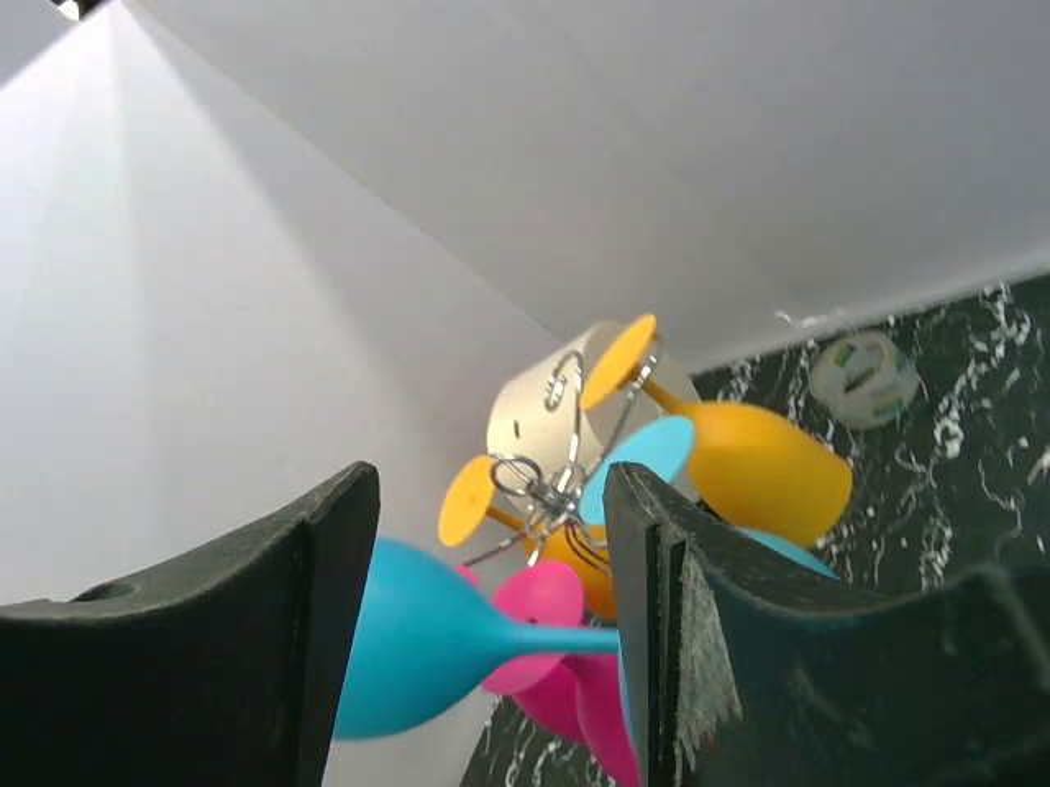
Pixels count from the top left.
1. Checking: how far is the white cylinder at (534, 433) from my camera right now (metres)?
around 0.742 m
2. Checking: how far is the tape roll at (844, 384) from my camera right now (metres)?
around 0.715 m
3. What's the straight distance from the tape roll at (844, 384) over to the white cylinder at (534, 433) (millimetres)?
around 351 mm
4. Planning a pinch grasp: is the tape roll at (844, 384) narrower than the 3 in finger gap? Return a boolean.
false
